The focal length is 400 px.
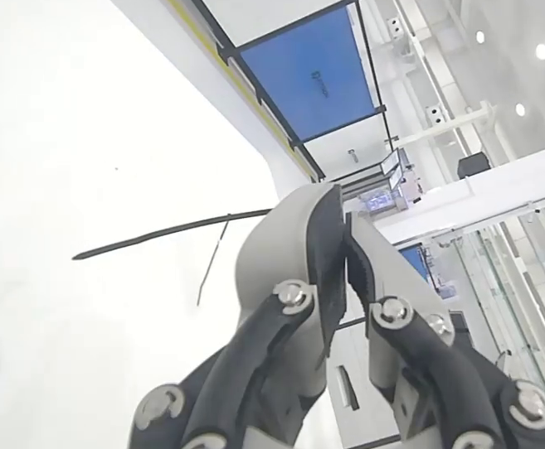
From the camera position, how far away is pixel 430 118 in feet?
15.05

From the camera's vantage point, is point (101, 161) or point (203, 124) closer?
point (101, 161)

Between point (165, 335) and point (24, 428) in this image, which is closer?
point (24, 428)

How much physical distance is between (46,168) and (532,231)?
16.304ft

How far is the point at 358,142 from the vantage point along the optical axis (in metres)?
3.53

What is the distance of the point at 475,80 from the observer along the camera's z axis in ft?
14.54

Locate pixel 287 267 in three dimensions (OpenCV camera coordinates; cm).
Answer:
(0.4, 1.2, 10.3)

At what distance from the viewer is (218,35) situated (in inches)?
89.75

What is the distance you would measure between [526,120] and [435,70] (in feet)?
4.75

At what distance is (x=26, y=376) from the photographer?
23.0cm

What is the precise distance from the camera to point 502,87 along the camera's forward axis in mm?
4107

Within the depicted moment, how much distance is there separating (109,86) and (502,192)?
3215 mm

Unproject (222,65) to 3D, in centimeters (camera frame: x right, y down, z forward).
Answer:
(-28.2, -94.2, 226.6)

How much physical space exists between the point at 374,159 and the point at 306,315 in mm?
3987

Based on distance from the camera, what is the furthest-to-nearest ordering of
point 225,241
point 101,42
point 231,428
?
point 225,241 → point 101,42 → point 231,428

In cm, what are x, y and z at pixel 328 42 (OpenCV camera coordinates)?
(35.3, -115.4, 230.9)

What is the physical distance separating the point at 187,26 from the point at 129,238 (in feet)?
6.32

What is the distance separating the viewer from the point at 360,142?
11.586ft

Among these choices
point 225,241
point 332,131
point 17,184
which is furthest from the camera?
point 332,131

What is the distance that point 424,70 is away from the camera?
4643 millimetres

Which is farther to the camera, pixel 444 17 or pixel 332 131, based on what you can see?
pixel 444 17

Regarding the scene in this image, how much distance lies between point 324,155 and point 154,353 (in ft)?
11.39

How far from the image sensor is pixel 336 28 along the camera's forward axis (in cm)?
222.1
